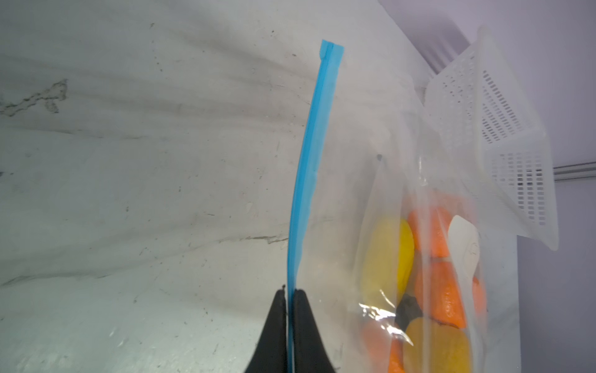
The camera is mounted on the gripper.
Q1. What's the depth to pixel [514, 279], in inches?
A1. 21.4 in

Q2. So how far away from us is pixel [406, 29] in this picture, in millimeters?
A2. 433 mm

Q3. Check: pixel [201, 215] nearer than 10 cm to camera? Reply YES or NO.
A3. NO

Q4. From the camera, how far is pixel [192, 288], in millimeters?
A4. 180 mm

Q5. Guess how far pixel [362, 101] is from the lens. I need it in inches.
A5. 12.8 in

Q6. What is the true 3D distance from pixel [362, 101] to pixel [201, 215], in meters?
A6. 0.274 m

